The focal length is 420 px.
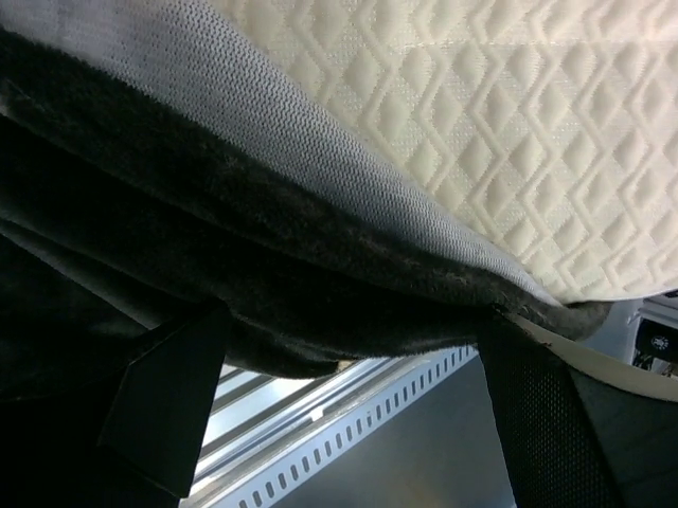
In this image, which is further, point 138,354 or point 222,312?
point 222,312

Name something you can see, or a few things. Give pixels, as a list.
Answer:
- dark pillowcase (266, 266)

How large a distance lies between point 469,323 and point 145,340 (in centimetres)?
9.8

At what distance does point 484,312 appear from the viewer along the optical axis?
0.134 m

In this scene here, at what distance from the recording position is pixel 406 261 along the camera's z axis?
0.407 feet

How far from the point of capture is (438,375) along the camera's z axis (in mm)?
411

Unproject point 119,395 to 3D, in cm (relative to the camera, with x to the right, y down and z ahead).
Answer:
(-4.4, 2.8, 8.0)

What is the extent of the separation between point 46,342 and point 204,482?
148mm

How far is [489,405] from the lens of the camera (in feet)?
1.630

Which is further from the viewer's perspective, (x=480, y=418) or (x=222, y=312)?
(x=480, y=418)

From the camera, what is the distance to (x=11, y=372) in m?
0.189

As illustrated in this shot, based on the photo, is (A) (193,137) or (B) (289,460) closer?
(A) (193,137)

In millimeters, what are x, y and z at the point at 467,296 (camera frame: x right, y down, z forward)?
(39, 13, 131)

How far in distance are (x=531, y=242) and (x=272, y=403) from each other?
0.225 metres

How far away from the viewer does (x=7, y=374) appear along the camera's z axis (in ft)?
0.618

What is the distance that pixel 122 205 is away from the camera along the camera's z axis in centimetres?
12.6

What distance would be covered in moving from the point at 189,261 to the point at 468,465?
1.627ft

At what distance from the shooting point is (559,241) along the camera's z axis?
0.466 ft
